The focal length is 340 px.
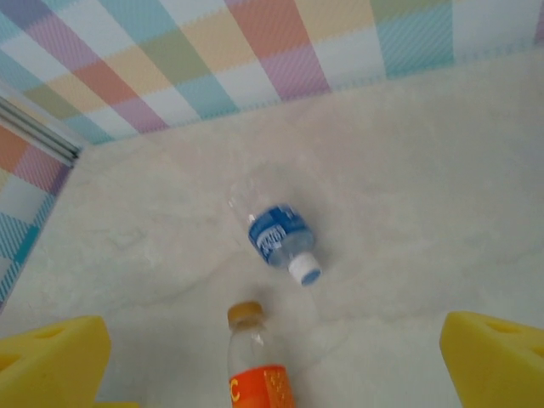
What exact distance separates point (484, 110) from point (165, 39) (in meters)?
0.453

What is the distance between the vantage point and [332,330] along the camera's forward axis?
1.152 ft

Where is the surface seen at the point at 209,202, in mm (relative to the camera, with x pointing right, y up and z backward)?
(-91, 4, -523)

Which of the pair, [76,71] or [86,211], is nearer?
[76,71]

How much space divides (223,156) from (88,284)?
1.031 feet

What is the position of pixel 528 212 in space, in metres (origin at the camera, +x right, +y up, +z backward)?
(0.253, -0.007, -0.321)

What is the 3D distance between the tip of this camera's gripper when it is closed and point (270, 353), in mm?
290

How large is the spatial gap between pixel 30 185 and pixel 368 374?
0.830 meters

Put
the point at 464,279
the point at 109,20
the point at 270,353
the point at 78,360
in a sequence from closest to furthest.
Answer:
1. the point at 78,360
2. the point at 464,279
3. the point at 270,353
4. the point at 109,20

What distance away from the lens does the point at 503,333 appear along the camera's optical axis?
75 millimetres

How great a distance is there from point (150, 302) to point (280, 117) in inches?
13.65

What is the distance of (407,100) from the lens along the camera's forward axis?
447mm

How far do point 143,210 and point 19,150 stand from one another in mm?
418

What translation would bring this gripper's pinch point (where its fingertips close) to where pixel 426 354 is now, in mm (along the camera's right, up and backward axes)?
(144, -102, -211)

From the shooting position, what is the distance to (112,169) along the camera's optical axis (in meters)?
0.702

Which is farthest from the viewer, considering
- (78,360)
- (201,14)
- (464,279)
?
(201,14)

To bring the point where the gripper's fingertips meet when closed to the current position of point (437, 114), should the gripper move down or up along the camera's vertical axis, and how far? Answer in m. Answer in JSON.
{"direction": "up", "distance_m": 0.149}

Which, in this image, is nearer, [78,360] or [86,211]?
[78,360]

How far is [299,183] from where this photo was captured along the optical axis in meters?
0.463

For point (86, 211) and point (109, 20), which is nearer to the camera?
point (109, 20)

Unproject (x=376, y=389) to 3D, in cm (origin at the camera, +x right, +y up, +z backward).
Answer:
(10.1, -17.2, -30.8)

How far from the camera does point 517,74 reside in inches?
15.49

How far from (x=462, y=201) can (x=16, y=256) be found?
2.877 ft

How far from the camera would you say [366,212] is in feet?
1.305

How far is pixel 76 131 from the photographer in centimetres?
78.3

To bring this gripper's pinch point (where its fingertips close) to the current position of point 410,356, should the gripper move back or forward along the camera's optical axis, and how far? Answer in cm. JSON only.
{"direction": "forward", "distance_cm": 21.6}

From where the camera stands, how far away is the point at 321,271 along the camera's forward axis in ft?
1.271
